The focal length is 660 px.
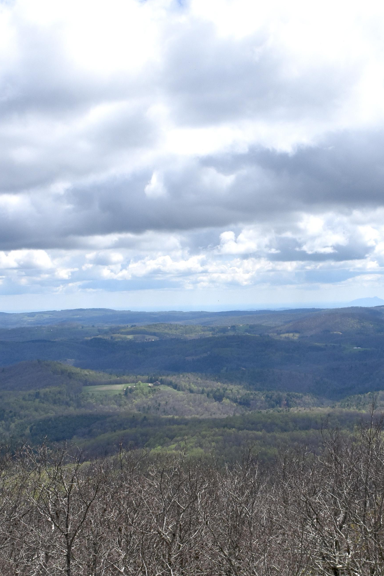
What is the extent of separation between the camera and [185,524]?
41090mm

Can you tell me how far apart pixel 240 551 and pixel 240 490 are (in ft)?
44.4

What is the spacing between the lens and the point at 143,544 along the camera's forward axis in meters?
34.5

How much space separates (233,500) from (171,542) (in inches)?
519

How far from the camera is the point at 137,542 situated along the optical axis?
36.3 meters

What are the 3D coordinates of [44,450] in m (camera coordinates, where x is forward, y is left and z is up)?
(38.30, 8.02, -8.98)

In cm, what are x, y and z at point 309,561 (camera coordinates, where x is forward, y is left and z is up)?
(3052, -537, -1224)

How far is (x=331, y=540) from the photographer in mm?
27135

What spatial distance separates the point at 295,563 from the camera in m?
32.4

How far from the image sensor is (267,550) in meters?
37.5

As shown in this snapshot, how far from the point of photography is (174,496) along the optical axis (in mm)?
43161

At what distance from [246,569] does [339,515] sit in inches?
237

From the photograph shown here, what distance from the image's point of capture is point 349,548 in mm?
24694

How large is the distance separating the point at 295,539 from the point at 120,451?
19772 millimetres

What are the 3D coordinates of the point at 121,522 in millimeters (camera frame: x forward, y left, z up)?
(40004, 3911, -13521)

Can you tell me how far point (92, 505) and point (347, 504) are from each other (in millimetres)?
16712

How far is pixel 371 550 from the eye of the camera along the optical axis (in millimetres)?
25210
